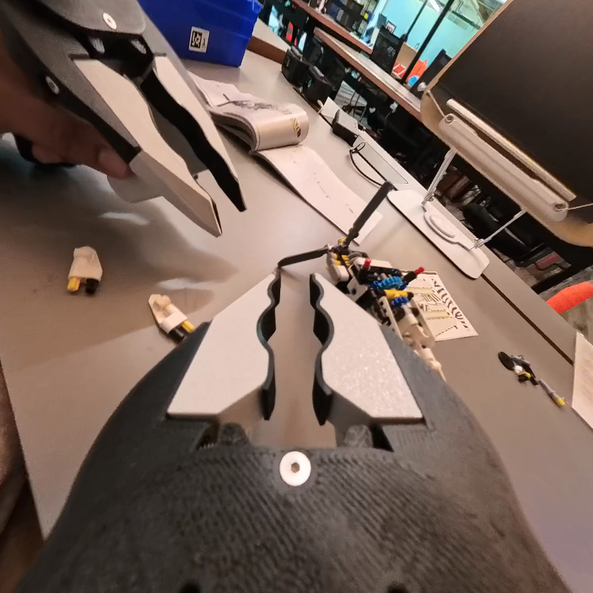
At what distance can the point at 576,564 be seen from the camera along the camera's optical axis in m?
0.190

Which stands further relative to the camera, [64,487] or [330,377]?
[64,487]

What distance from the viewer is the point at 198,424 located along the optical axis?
6.1 centimetres

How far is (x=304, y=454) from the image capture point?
52 millimetres

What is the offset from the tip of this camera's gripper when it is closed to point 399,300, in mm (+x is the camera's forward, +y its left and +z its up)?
(31, -76, -18)

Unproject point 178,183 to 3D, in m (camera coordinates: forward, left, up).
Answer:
(0.147, 0.070, 0.067)

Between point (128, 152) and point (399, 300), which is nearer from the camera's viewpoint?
point (128, 152)

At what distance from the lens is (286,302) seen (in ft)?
0.716

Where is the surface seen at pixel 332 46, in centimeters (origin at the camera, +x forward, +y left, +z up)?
(176.9, -25.4, 178.0)

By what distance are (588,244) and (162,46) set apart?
0.491 metres

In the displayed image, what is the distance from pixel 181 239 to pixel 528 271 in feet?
13.061

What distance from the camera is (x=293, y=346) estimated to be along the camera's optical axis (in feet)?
0.640

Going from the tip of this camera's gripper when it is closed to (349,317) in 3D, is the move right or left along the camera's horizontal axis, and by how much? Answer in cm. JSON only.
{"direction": "right", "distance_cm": 2.1}

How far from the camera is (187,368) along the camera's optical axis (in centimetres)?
7.5

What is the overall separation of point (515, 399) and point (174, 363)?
0.362 m

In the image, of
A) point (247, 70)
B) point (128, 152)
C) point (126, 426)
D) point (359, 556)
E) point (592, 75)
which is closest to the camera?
point (359, 556)

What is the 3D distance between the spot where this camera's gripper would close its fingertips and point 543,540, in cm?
27.8

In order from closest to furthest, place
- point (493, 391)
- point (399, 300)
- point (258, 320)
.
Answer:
1. point (258, 320)
2. point (399, 300)
3. point (493, 391)

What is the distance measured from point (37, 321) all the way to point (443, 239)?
550mm

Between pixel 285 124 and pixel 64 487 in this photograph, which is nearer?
pixel 64 487

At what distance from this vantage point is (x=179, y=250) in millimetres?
200

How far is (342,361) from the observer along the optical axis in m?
0.078

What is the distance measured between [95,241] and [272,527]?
204 millimetres

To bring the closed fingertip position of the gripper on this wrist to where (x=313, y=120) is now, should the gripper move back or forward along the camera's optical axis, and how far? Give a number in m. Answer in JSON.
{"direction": "forward", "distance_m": 0.404}

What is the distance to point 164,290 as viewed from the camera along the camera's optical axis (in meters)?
0.175

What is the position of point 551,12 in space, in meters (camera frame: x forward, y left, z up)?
(0.319, -0.328, 0.364)

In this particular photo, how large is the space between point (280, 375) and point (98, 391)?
0.103 m
